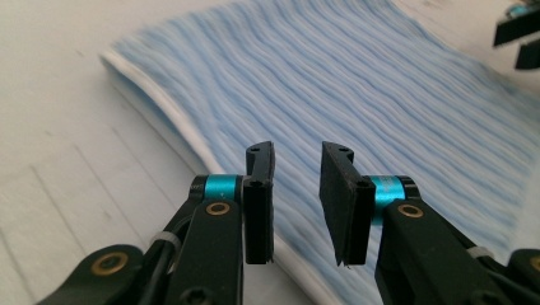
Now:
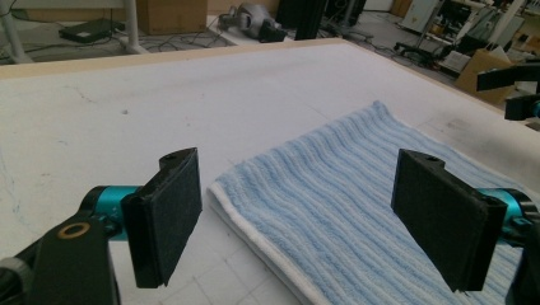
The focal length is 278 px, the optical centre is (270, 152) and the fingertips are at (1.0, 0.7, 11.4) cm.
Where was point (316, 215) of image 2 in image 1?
[223, 86]
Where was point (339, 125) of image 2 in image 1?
out of view
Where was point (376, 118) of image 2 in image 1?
out of view
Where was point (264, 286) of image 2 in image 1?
[153, 152]
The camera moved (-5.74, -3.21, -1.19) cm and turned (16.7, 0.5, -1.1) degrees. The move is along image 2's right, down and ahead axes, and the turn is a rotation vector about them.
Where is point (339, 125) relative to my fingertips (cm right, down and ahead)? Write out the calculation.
Match in image 1: out of view, so can't triangulate
Estimated depth ≈ 29.5 cm
Right of the camera = (x − centre x) × depth ÷ focal length = (339 − 270) × 29.5 ÷ 278 = 7.3 cm
Down from the camera = (y − centre y) × depth ÷ focal length = (125 − 152) × 29.5 ÷ 278 = -2.9 cm
From the fingertips = (right, down, depth) − fingertips = (7.3, -2.9, 29.5) − (1.0, 0.7, 11.4) = (6.3, -3.6, 18.1) cm
Between the fingers? no
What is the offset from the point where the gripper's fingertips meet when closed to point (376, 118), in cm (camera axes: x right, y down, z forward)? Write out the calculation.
Match in image 1: out of view, so can't triangulate
Estimated depth ≈ 34.1 cm
Right of the camera = (x − centre x) × depth ÷ focal length = (376 − 270) × 34.1 ÷ 278 = 13.0 cm
Down from the camera = (y − centre y) × depth ÷ focal length = (118 − 152) × 34.1 ÷ 278 = -4.2 cm
From the fingertips = (right, down, depth) − fingertips = (13.0, -4.2, 34.1) − (1.0, 0.7, 11.4) = (12.0, -4.9, 22.7) cm
Between the fingers? no
